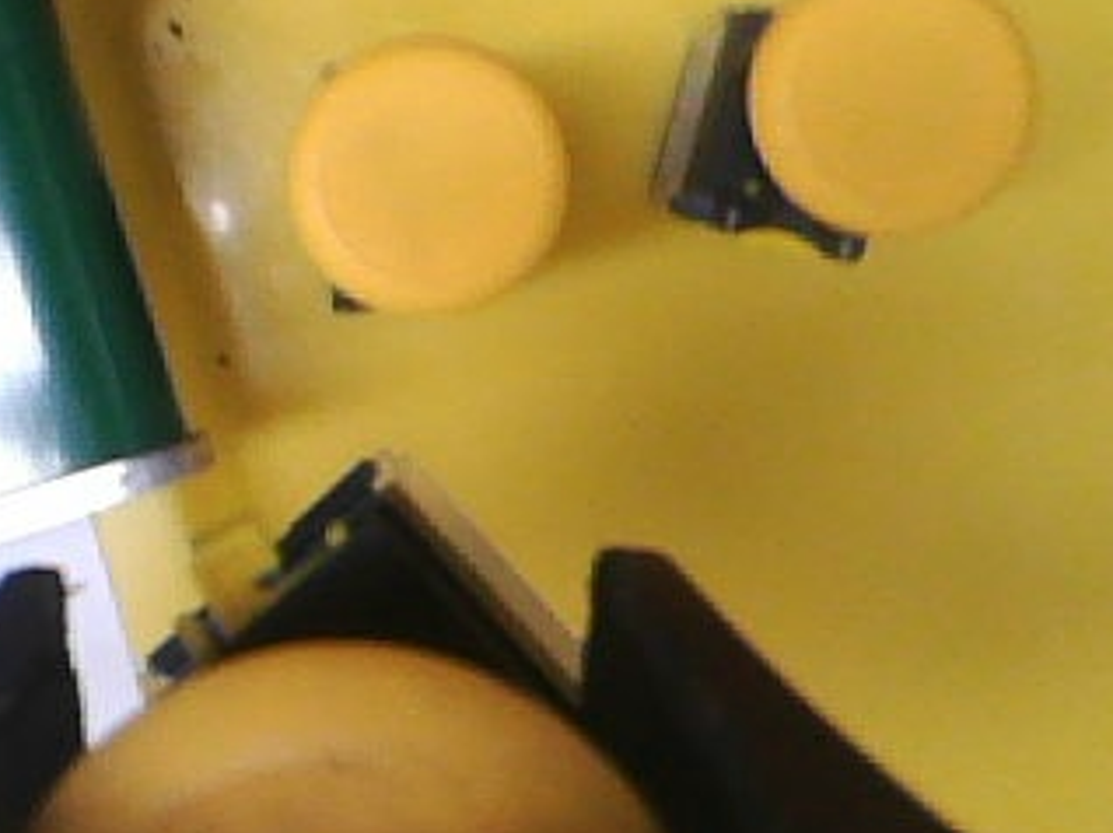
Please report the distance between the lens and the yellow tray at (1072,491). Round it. 30 centimeters.
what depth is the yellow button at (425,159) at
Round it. 23 centimeters.
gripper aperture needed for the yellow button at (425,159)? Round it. 4 centimeters.
